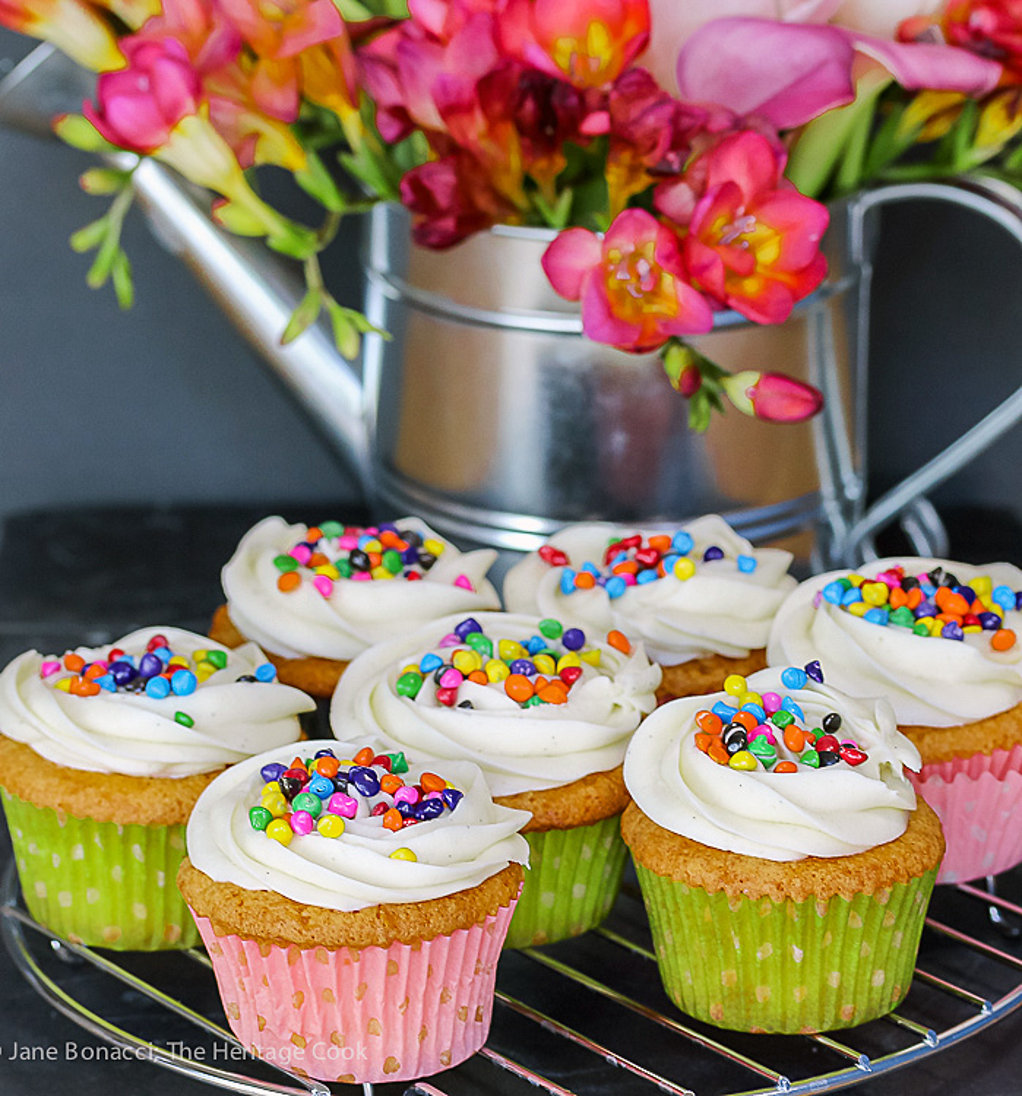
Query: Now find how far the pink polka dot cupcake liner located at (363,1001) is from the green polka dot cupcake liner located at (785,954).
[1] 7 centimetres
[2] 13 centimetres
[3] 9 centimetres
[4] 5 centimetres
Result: [3] 9 centimetres
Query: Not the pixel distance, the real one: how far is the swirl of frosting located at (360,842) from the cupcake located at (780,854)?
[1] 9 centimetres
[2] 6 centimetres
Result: [1] 9 centimetres
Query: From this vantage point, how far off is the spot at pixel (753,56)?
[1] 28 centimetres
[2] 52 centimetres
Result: [2] 52 centimetres
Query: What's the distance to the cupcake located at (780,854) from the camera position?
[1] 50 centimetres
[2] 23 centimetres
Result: [1] 50 centimetres
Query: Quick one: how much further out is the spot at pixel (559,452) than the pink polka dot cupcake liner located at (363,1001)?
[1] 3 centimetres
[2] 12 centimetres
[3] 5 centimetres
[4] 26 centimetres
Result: [2] 12 centimetres
